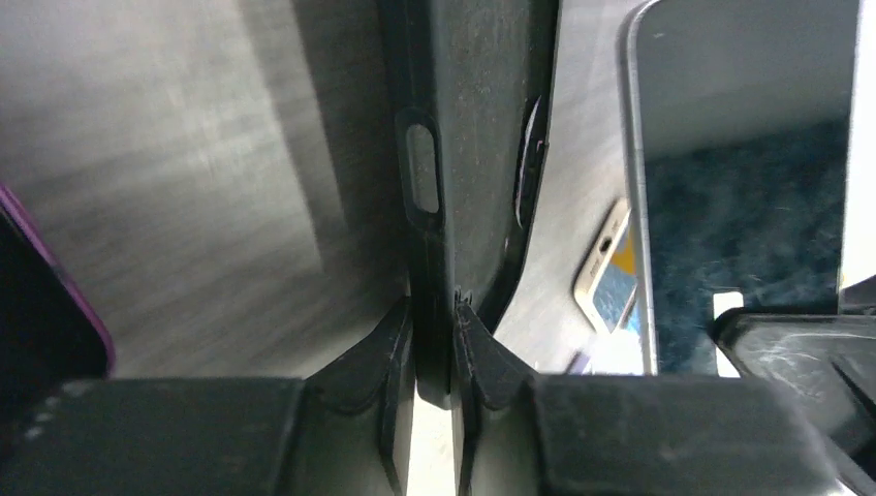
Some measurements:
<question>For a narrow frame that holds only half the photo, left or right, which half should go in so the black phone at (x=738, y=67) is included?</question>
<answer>right</answer>
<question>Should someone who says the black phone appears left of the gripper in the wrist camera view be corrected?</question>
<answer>yes</answer>
